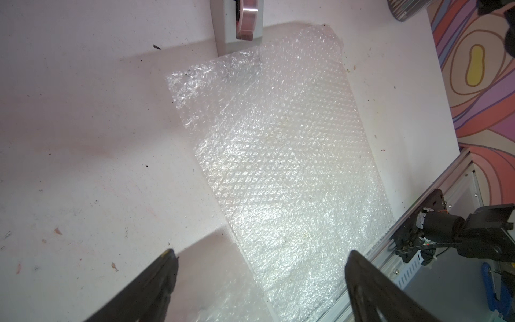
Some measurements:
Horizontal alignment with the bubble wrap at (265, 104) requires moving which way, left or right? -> Right
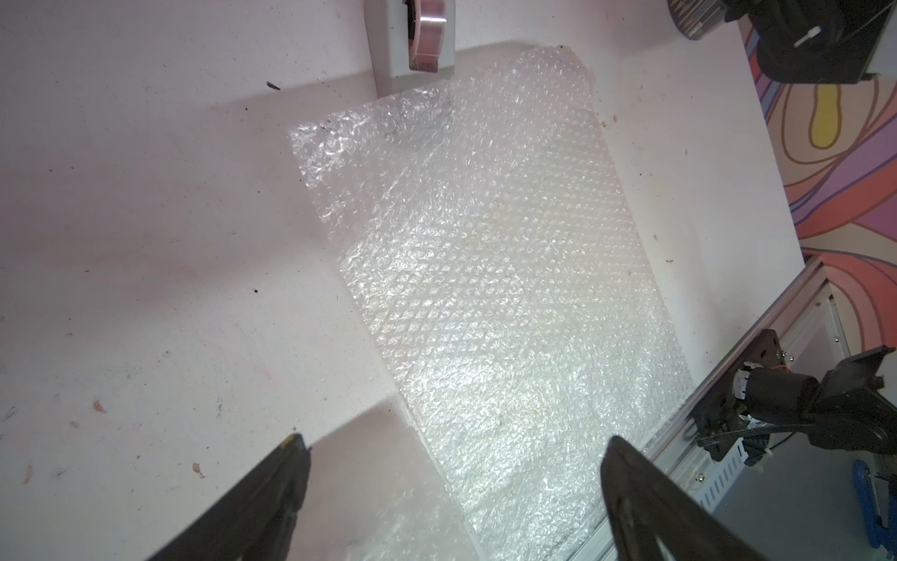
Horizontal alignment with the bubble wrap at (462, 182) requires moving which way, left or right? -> Right
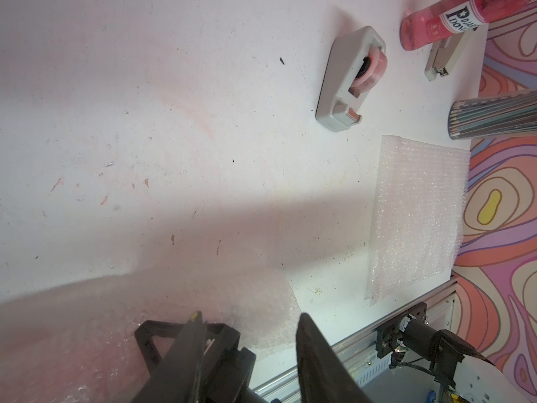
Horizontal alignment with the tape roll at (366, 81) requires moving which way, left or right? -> Right
